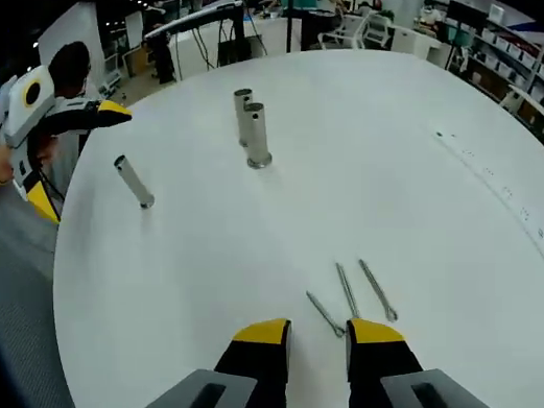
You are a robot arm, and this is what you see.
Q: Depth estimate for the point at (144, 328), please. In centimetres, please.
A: Maybe 13.6 cm.
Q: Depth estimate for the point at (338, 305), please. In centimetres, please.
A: Maybe 13.5 cm.
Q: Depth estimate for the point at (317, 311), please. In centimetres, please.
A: Maybe 13.5 cm.
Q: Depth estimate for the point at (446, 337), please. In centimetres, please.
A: Maybe 10.2 cm.
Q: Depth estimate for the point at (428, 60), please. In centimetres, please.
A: Maybe 227.1 cm.
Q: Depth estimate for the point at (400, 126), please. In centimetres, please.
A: Maybe 26.4 cm.
